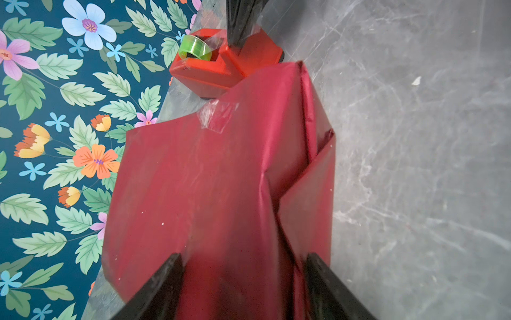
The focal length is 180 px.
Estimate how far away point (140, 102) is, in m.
0.45
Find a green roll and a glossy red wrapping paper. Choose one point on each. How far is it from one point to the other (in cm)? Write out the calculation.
Green roll: at (194, 47), depth ≈ 21.4 cm
Glossy red wrapping paper: at (224, 192), depth ≈ 8.4 cm
Gap across the image ≈ 15.0 cm
Depth gap = 21.4 − 8.4 = 13.0 cm
Straight-line distance = √(gap across the image² + depth gap²) = √(15.0² + 13.0²) = 19.8 cm
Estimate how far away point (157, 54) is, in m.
0.48
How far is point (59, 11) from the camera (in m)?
0.35
